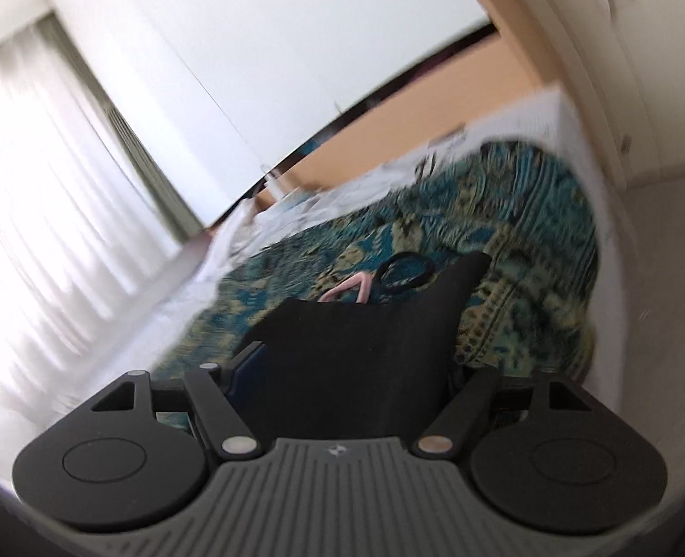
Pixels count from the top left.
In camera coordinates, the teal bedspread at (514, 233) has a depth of 7.9 inches.
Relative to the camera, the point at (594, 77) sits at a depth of 25.2 inches.
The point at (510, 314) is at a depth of 6.7 inches.
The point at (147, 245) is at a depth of 62.5 inches.
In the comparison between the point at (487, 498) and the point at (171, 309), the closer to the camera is the point at (487, 498).
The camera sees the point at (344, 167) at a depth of 31.9 inches.
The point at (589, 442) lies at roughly 1.9 inches from the camera.
